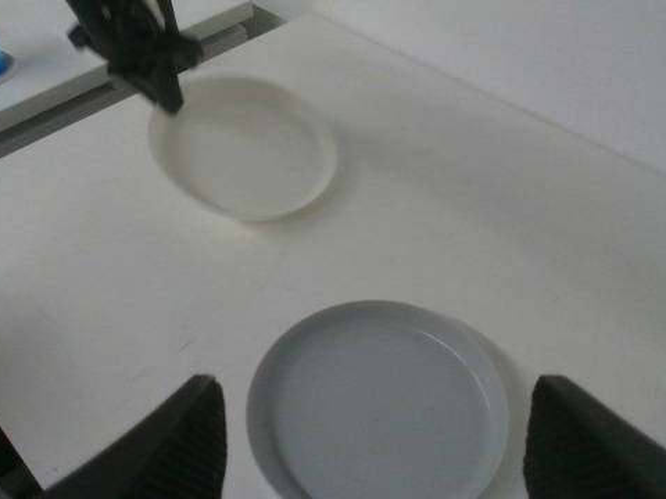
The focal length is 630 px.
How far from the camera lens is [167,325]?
1.716 feet

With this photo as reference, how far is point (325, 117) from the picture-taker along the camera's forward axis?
72.0 cm

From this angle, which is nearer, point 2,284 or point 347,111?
point 2,284

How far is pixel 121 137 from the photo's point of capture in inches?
28.18

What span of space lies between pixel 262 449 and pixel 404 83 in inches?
19.26

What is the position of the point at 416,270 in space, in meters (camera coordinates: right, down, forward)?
(0.074, 0.019, 0.549)

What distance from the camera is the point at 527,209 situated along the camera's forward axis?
1.948ft

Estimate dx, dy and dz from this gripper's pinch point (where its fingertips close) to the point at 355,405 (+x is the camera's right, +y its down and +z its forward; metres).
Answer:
(0.009, 0.081, 0.339)

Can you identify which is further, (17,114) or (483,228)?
(17,114)

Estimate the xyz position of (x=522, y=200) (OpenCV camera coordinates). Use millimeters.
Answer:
(182, -47, 604)

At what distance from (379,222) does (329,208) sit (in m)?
0.05

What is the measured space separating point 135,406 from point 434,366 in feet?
0.74

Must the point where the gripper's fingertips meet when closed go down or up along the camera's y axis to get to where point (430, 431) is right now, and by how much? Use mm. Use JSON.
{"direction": "down", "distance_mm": 96}

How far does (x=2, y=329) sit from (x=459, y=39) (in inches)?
22.09

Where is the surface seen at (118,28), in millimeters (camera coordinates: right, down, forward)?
(-171, -177, 506)

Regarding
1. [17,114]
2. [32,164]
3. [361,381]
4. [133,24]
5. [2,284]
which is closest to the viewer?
[361,381]

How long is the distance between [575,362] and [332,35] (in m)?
0.56

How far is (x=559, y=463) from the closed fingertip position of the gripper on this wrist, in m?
0.03

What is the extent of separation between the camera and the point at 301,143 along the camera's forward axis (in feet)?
2.24

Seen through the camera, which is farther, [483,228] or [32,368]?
[483,228]

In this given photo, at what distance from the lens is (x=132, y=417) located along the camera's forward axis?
0.46 metres

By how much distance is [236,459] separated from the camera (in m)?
0.43

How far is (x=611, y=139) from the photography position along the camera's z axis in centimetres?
65.5

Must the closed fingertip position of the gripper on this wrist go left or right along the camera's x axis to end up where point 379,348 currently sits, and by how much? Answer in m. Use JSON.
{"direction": "right", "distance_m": 0.029}

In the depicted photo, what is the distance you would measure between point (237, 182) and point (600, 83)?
1.240 ft

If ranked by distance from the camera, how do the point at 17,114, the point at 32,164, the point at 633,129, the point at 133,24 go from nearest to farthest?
1. the point at 133,24
2. the point at 633,129
3. the point at 32,164
4. the point at 17,114

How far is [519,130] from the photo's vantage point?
68.0 centimetres
